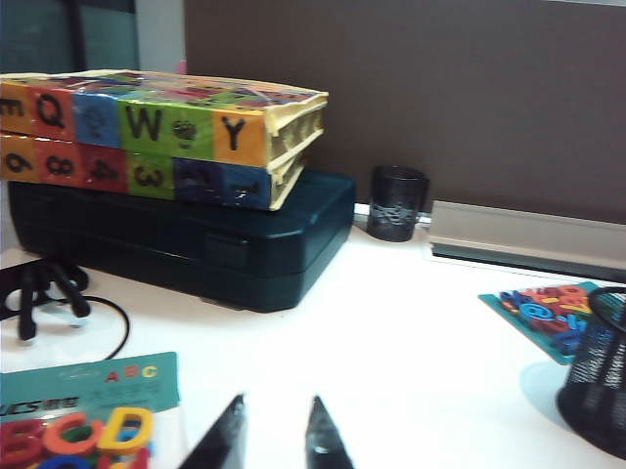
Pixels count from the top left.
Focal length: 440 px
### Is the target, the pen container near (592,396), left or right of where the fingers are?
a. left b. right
b

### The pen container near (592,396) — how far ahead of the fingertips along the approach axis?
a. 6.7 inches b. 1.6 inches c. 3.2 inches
a

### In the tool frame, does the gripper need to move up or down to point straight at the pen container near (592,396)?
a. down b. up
a

